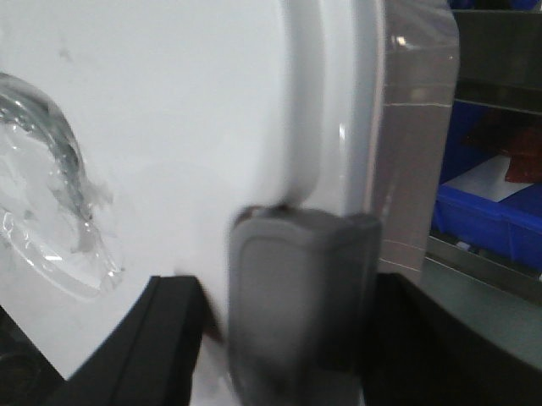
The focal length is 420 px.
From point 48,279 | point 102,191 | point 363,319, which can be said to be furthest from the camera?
point 48,279

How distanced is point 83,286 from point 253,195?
0.123 m

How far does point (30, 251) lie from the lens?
208 mm

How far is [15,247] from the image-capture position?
0.215 meters

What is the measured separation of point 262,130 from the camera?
90 millimetres

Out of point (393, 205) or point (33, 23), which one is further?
point (33, 23)

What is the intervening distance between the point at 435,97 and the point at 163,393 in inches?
3.59

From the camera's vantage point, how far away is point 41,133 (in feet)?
0.485

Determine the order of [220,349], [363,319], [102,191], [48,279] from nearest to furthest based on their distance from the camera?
[363,319]
[220,349]
[102,191]
[48,279]

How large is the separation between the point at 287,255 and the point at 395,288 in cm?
3.1

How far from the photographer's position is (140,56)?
0.345 feet

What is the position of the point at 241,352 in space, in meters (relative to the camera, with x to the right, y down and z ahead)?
(-0.007, 0.040, 0.102)

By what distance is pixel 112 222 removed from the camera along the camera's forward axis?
0.476 ft

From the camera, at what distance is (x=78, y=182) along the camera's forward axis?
0.150m

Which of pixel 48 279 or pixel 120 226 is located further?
pixel 48 279

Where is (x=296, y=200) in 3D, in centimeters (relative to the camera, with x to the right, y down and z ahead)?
(0.6, 0.3, 9.2)

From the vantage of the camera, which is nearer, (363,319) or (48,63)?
(363,319)

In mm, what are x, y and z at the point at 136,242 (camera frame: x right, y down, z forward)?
(-44, 17, 138)

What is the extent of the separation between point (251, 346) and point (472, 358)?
0.048 m

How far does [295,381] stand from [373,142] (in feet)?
0.183

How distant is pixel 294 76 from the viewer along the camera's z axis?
8.2 centimetres

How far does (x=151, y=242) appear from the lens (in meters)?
0.132

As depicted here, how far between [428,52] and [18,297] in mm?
266
